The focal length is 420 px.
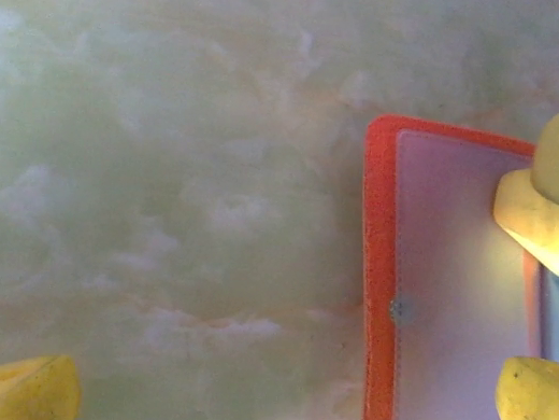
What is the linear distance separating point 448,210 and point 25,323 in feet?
0.362

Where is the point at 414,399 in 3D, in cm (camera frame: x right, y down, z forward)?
(3.5, 4.9, 10.8)

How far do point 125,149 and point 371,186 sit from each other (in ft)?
0.210

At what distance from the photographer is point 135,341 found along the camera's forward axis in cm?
10.4

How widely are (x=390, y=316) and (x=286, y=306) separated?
28mm

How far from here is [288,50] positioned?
121mm

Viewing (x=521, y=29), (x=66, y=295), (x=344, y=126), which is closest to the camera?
(x=66, y=295)

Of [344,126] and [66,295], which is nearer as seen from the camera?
[66,295]

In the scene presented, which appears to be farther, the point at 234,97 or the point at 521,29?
the point at 521,29

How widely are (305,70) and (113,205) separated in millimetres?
65

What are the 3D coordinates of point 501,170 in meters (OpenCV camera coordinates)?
(0.065, -0.011, 0.122)

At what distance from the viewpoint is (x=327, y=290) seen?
0.120 m

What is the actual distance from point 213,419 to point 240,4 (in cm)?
11.2

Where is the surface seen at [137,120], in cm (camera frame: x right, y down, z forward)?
(-3.6, -2.3, 10.8)

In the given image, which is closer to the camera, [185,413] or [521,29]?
[185,413]

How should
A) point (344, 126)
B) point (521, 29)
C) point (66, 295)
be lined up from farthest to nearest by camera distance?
1. point (521, 29)
2. point (344, 126)
3. point (66, 295)

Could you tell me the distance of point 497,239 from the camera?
122mm

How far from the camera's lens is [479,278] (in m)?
0.119

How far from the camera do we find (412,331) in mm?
110

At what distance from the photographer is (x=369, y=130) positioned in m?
0.121

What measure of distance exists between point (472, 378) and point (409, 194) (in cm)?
5.5

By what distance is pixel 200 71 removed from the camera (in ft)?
0.373

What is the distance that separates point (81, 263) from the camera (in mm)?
102
